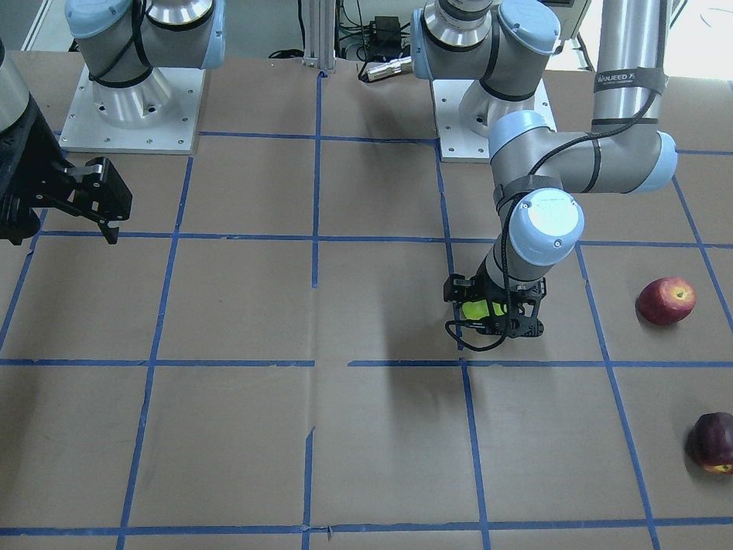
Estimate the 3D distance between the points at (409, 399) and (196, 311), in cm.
37.7
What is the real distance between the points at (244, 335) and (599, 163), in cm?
56.9
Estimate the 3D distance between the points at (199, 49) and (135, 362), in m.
0.536
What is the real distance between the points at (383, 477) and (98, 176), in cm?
54.7
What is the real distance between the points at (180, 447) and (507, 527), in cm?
47.5
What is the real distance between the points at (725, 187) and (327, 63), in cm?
85.9
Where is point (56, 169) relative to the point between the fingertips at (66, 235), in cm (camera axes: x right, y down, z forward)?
4.4, -4.6, -9.8
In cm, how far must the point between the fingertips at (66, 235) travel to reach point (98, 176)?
12.1
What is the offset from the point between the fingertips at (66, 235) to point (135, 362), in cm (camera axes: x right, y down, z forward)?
-5.3, 17.0, 29.6
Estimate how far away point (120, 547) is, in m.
0.712
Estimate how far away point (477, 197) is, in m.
1.036
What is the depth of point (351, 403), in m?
0.826
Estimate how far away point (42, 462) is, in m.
0.765
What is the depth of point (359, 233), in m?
0.985
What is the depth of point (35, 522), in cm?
72.0
